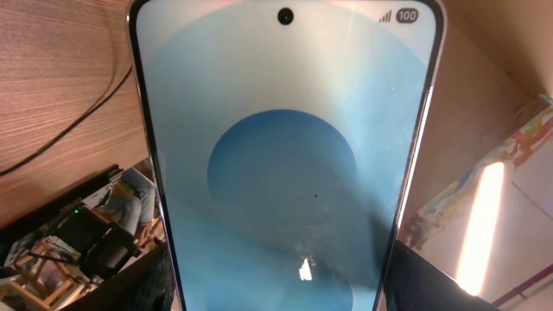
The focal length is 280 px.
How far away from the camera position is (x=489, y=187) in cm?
190.6

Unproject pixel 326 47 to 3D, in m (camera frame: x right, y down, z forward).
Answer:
(0.012, -0.026, 0.066)

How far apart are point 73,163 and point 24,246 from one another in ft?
0.463

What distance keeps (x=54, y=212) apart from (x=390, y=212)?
1.813 ft

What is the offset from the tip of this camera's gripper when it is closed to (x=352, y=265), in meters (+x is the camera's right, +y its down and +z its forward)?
(0.024, 0.000, -0.008)

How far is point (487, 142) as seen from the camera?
2.742 ft

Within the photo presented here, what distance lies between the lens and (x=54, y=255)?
1.572 feet

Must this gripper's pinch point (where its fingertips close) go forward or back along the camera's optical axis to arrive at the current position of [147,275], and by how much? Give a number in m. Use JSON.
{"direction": "back", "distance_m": 0.023}

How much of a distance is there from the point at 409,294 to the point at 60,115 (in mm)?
390

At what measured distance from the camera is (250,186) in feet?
0.255

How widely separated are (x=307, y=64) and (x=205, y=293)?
3.07 inches

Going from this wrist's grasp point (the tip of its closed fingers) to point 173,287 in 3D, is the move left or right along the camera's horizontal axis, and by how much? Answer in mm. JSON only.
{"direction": "left", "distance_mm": 33}

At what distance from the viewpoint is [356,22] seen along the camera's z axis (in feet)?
0.208

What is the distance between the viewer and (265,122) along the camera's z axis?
2.81 inches

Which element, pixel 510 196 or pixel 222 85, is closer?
pixel 222 85

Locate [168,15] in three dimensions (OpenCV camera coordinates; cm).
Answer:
(-2.5, -3.2, 6.4)

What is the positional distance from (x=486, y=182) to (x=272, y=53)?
2.395 metres

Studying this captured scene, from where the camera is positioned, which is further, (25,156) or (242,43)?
(25,156)

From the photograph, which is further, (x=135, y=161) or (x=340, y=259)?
(x=135, y=161)

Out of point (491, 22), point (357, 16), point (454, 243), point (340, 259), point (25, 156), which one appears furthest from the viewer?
point (454, 243)

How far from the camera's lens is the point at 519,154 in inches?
80.99

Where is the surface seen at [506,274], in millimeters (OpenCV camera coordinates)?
(1562, 801, 1881)

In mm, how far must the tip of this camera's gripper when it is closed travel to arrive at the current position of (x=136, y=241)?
491

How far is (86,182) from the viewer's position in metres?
0.529

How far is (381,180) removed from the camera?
0.076 meters

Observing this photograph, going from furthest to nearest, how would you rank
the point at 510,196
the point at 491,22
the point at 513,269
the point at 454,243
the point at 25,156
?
the point at 454,243 > the point at 510,196 > the point at 513,269 > the point at 491,22 > the point at 25,156

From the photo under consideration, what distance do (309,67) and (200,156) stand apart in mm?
37
